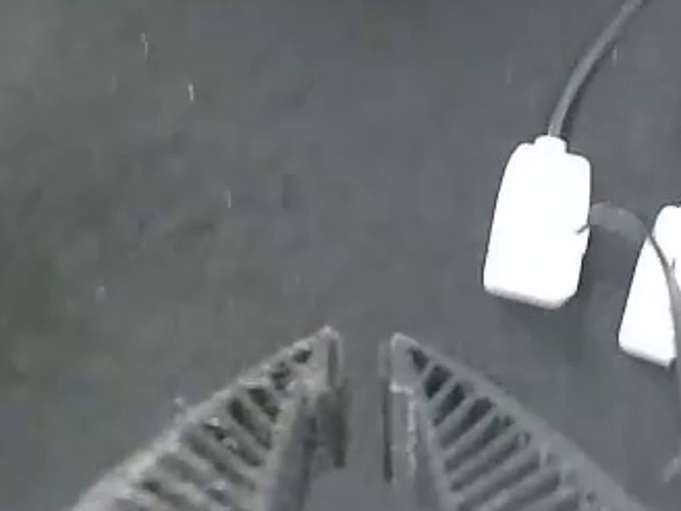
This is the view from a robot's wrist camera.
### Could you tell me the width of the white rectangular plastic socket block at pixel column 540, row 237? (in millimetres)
The white rectangular plastic socket block at pixel column 540, row 237: about 32 mm.

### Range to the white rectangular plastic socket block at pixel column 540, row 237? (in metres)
About 0.319 m.

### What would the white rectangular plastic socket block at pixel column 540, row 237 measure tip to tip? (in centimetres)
Looks like 6.0 cm.

